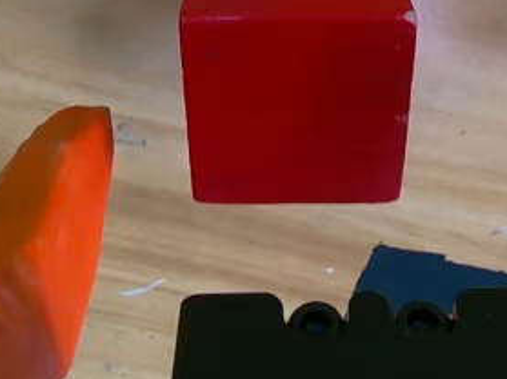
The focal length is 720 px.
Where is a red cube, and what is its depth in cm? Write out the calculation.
Location: (297, 28)
Endpoints: (184, 72), (411, 72)
Size in pixels = 411 - 184 = 227 px
Real size ≈ 3.9 cm
Distance from the camera = focal length × real size / size in pixels = 720 × 3.9 / 227 = 12.4 cm
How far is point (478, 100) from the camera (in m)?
0.174
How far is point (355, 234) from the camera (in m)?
0.195
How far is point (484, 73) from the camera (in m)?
0.170
